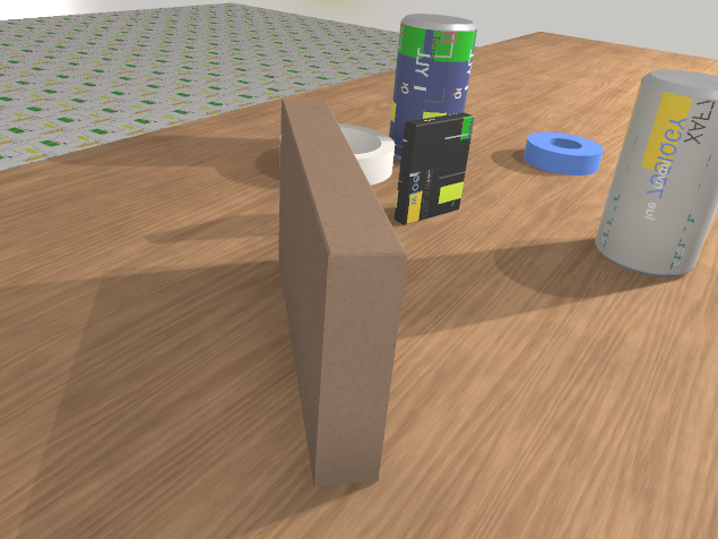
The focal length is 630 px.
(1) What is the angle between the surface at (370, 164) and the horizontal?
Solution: around 89 degrees
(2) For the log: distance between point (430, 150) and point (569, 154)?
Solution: around 0.197 m
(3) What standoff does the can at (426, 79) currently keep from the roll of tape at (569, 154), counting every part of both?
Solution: around 0.068 m
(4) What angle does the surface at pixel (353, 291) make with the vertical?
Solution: around 0 degrees
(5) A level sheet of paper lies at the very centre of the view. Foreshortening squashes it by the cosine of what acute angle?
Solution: around 61 degrees
